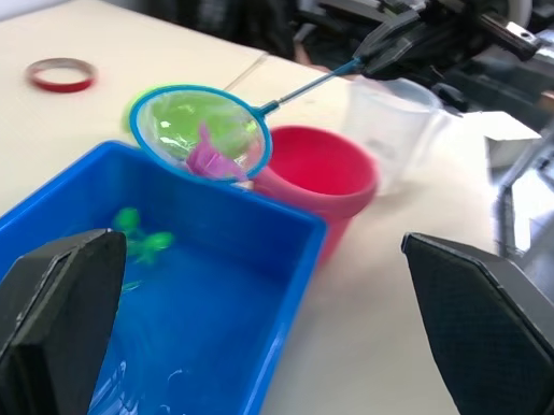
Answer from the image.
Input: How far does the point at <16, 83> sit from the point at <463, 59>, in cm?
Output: Best guess: 54.3 cm.
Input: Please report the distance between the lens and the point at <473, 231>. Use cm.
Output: About 49.5 cm.
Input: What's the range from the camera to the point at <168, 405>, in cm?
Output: It's about 24.4 cm away.
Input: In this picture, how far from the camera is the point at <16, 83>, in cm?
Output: 55.1 cm or so.
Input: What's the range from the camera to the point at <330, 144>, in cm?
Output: About 39.7 cm.
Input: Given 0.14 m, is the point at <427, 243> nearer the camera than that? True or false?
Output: True
